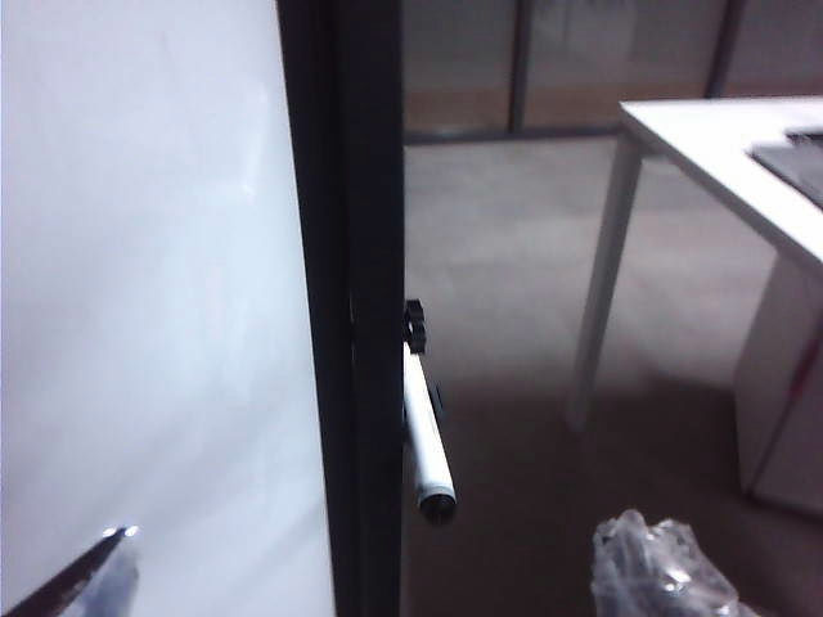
From the fingertips, the distance to the marker pen at column 426, row 438 comes to 17.0 centimeters.
